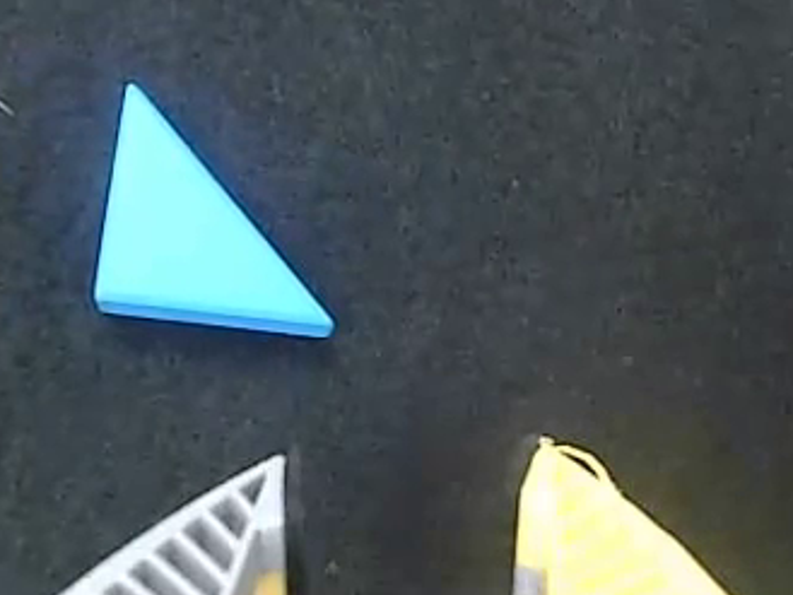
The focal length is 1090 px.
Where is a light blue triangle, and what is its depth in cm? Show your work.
Position in the image: (181, 254)
Endpoints: (106, 311), (236, 203)
Apparent size = √((236 - 106)² + (311 - 203)²) = 169 px
Physical size ≈ 2.4 cm
Depth = focal length × physical size / apparent size = 1090 × 2.4 / 169 = 15.5 cm
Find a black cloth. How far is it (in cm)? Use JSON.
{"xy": [685, 119], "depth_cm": 18.2}
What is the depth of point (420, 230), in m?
0.172
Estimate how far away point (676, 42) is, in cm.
18.6
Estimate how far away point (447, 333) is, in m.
0.168
